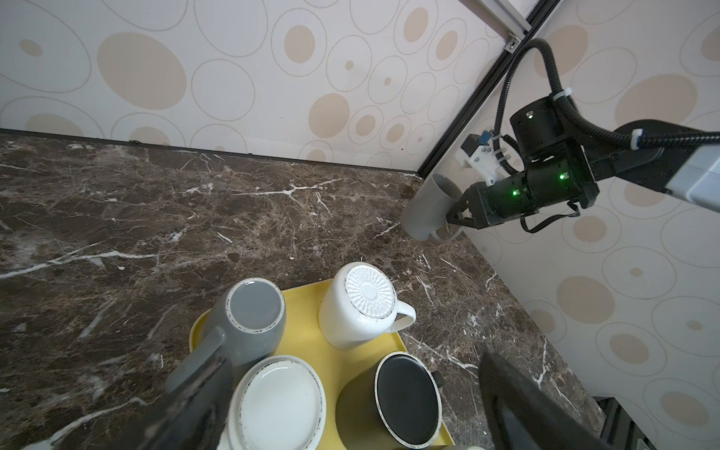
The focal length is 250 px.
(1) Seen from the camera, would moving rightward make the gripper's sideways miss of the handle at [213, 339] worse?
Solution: Yes.
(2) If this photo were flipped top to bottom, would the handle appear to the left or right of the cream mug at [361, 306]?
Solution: Left.
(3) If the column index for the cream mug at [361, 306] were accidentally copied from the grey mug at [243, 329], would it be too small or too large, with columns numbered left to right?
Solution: Too small.
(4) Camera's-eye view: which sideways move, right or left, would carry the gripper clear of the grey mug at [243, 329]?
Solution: Right.
